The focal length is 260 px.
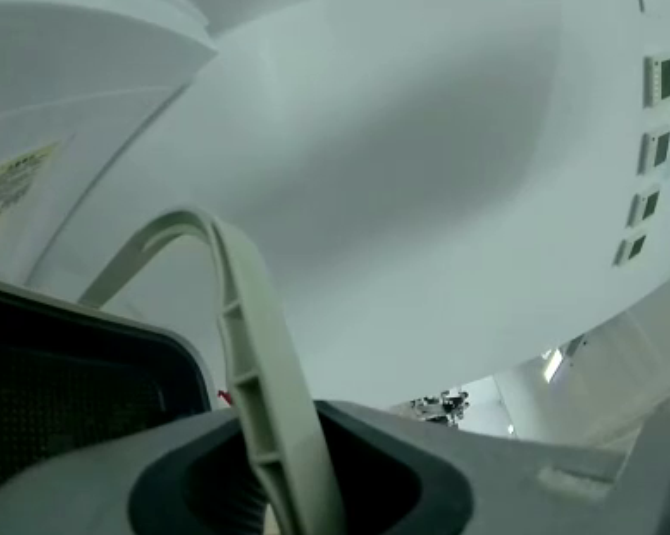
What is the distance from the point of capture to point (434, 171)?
315mm

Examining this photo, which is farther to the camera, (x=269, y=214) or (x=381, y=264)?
(x=381, y=264)

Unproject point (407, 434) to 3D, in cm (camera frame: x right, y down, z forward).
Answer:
(2.3, 4.9, 6.9)

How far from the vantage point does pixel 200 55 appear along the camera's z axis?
0.154 m

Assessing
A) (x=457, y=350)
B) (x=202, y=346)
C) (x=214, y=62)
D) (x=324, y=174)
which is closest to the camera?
(x=214, y=62)

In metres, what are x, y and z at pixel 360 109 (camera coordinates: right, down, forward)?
(0.032, -0.169, 0.257)

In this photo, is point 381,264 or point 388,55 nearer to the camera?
point 388,55

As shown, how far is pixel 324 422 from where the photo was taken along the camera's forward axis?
0.286 ft

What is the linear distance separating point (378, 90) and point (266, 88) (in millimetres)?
115

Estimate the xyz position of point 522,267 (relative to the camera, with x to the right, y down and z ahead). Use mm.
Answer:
(357, -1, 456)

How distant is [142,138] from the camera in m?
0.232

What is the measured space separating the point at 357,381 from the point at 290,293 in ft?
1.320

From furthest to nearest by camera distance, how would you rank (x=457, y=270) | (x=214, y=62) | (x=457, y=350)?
(x=457, y=350) → (x=457, y=270) → (x=214, y=62)

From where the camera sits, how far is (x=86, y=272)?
344 millimetres

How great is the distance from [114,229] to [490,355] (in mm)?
913

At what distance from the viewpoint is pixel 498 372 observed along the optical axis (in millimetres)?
792

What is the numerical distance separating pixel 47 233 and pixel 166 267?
0.609 ft

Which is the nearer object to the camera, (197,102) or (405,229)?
(197,102)

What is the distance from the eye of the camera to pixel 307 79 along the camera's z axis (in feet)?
0.753

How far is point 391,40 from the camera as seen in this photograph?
0.699ft

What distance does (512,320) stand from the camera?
579 millimetres

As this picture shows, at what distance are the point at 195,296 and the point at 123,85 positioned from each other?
36.4cm

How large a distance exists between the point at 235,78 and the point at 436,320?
1.746 feet
